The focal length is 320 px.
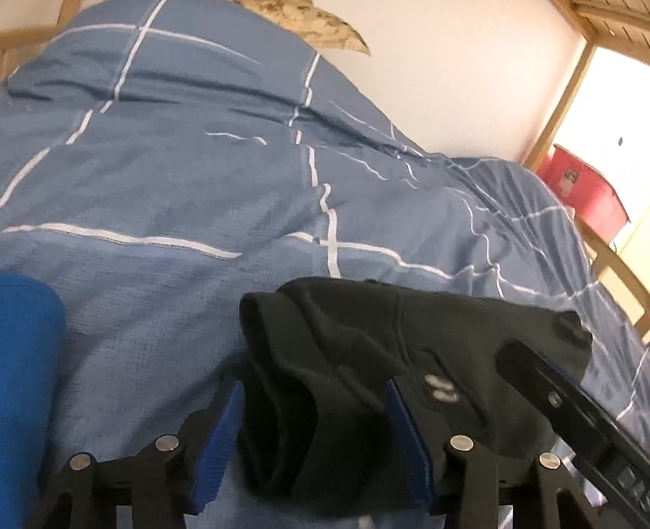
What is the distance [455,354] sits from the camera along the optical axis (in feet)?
0.690

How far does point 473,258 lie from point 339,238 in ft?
0.812

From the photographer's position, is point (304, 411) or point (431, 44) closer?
point (304, 411)

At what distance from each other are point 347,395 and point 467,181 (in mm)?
930

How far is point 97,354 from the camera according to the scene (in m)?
0.125

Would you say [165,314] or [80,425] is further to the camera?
[165,314]

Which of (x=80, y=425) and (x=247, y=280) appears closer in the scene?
(x=80, y=425)

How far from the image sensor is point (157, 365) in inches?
5.51

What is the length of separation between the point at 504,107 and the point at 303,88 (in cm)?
94.4

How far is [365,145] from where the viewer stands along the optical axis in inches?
27.68

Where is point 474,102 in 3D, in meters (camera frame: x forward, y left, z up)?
(0.997, -0.571, 0.636)

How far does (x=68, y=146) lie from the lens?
0.251 m

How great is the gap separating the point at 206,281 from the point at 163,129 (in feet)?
0.911

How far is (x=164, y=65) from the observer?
40.2 cm

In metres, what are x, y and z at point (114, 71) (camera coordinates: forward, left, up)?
(0.364, 0.341, 0.338)

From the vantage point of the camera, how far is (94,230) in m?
0.184

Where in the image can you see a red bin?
(585, 191)

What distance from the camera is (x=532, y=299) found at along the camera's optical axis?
1.548 ft

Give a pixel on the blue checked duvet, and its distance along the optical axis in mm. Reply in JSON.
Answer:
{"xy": [166, 185], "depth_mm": 252}
